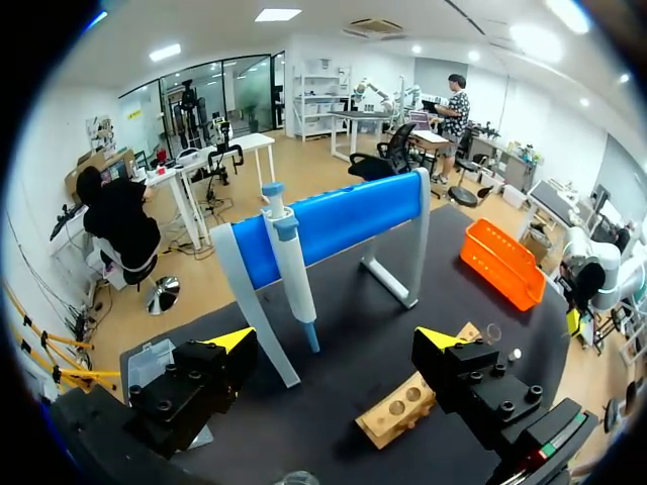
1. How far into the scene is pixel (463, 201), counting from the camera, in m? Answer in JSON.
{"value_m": 1.638}
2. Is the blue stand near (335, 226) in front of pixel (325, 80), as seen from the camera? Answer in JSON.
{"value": true}
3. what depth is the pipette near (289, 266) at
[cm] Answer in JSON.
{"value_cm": 18.5}
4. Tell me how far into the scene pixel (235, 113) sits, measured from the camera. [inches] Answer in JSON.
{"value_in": 161.1}
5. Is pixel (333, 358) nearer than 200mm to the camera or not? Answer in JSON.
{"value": false}
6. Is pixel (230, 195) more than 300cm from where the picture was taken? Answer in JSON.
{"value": false}
